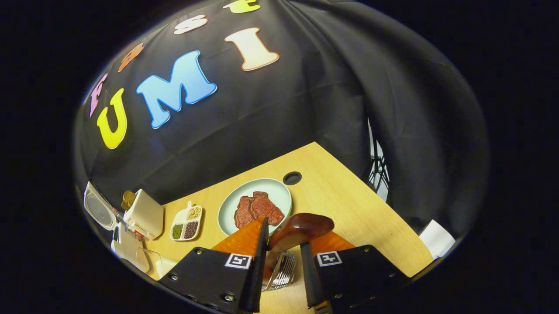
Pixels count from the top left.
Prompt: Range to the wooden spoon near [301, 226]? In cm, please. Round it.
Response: Approximately 7 cm

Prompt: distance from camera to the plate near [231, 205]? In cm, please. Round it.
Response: Approximately 36 cm

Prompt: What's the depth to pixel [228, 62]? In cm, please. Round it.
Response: Approximately 38 cm

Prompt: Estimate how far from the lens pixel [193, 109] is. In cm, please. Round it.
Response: Approximately 43 cm

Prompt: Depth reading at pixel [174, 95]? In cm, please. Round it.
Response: Approximately 38 cm

